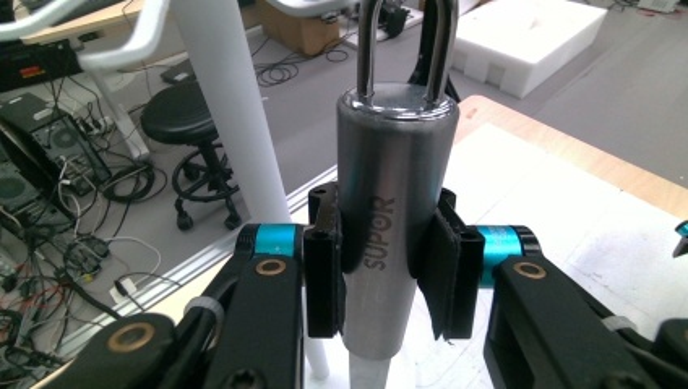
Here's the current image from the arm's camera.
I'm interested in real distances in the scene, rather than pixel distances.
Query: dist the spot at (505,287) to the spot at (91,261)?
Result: 155.9 centimetres.
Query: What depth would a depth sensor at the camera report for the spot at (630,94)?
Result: 176.7 centimetres.
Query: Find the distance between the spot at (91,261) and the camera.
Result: 127.8 centimetres.
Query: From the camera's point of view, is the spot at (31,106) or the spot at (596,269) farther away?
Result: The spot at (31,106).
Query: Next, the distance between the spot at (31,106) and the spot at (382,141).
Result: 174.6 centimetres.
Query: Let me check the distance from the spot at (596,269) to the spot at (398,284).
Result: 50.8 centimetres.
